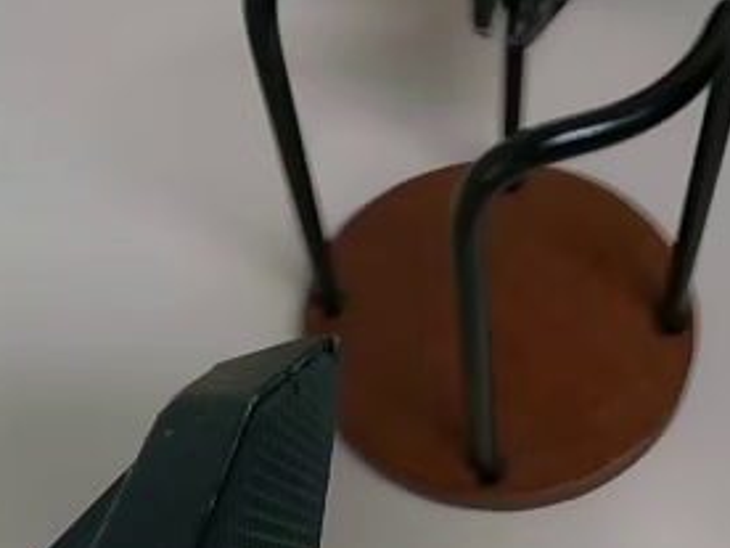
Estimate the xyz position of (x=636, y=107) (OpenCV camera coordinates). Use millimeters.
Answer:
(43, -26, 161)

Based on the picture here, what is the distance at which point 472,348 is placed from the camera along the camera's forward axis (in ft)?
0.675

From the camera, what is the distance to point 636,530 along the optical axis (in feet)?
0.790

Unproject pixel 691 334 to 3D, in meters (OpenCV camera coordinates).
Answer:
(0.084, 0.016, 0.261)

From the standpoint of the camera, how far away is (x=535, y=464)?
0.246m

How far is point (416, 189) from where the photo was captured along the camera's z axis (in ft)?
0.968

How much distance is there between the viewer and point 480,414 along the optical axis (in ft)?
0.734

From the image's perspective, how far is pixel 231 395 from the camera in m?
0.081

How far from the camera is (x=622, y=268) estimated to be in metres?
0.274

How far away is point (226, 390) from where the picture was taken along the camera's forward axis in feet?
0.272

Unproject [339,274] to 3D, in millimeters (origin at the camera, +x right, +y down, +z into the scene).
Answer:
(-6, 0, 281)

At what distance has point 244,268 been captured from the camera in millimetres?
291

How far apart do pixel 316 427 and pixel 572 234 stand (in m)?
0.197
